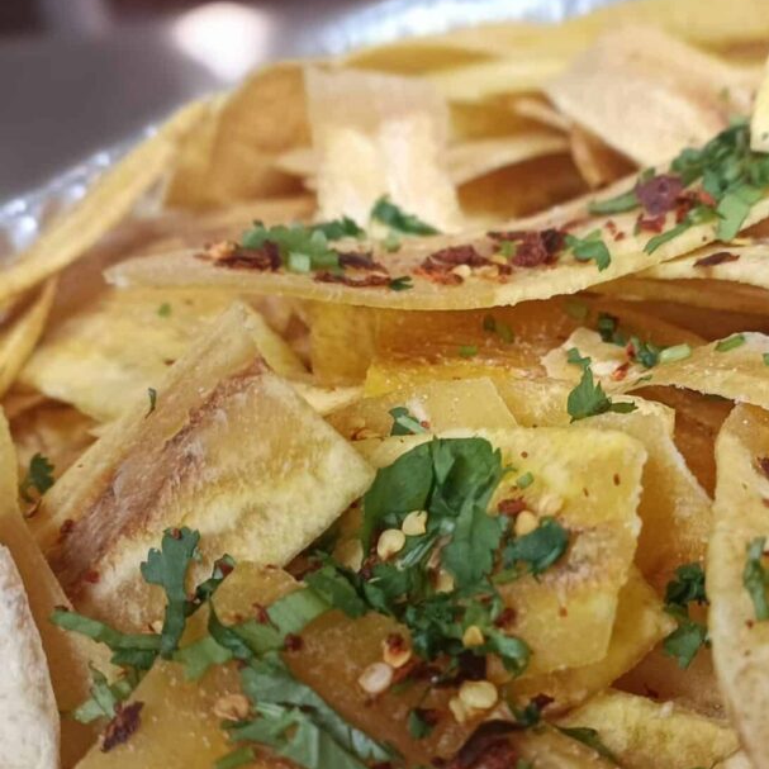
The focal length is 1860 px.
How far back from the lens is the golden fried chip @ column 199, row 476?
Answer: Approximately 289 millimeters.
Out of the thin sliced chip @ column 461, row 265 and point column 433, row 508, which one is the farther away?
Answer: The thin sliced chip @ column 461, row 265.
please estimate depth for point column 238, row 389
Answer: Approximately 294 millimeters.
Distance from point column 238, row 389 to the thin sliced chip @ column 461, row 265?
Answer: Approximately 51 millimeters.
